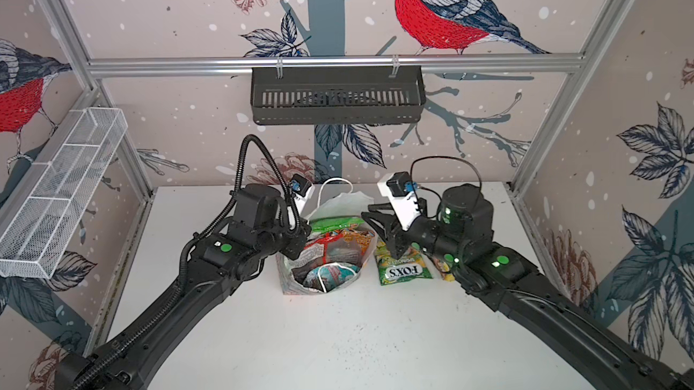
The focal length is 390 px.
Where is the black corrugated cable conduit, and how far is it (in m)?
(232, 198), 0.600 m
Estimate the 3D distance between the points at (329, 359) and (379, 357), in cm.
11.6
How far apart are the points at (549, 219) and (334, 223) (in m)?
0.682
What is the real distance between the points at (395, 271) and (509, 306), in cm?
49.7
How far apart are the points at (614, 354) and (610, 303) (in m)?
0.554
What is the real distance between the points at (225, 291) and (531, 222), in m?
1.041
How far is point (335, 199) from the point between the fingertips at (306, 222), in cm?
8.0
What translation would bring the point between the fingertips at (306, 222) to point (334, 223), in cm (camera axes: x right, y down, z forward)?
5.9, 0.1, 5.7
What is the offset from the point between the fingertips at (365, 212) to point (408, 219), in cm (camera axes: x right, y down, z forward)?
6.0, 1.4, -8.7
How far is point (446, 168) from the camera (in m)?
1.230
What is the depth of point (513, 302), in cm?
51.0
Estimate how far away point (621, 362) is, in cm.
43.6
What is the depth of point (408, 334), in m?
0.940
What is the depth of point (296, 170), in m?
1.232
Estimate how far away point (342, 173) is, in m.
1.240
